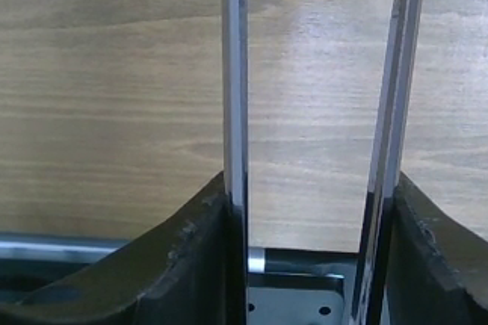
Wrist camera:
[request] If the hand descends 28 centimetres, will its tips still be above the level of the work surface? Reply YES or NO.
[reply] NO
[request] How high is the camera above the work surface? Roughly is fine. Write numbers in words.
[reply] twenty-four centimetres
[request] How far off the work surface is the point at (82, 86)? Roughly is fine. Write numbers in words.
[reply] zero centimetres
